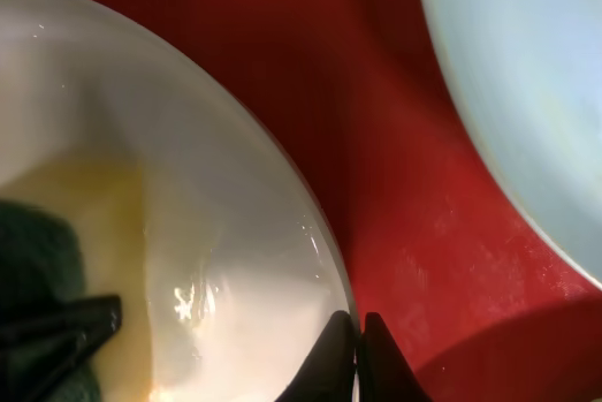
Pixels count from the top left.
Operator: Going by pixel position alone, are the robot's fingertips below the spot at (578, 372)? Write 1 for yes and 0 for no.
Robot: 0
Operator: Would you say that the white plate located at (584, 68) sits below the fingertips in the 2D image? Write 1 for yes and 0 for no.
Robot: 0
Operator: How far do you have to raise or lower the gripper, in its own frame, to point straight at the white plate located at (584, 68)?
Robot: up: 6.2 cm
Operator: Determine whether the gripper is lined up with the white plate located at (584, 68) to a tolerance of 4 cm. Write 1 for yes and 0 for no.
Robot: 0
